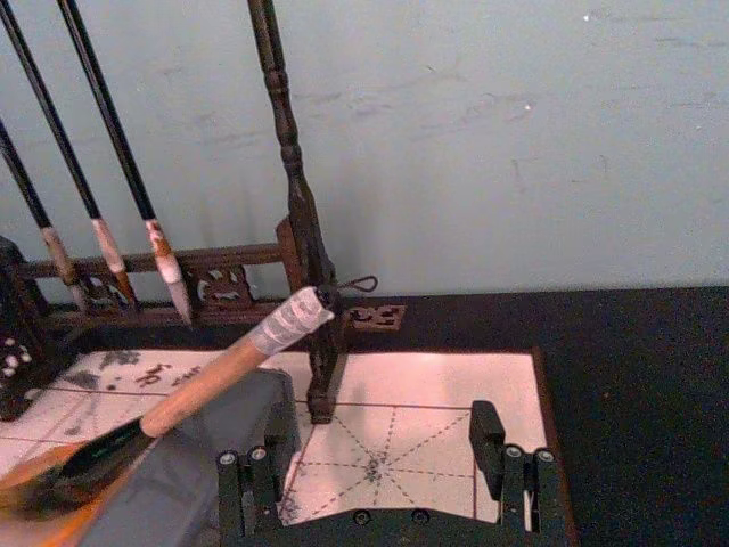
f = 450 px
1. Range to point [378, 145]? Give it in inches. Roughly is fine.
14
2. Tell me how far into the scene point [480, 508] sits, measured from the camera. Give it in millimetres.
224
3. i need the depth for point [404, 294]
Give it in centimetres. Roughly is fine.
42
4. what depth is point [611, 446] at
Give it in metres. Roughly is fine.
0.24
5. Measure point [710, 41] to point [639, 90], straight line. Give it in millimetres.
44
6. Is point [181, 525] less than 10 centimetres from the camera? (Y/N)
N
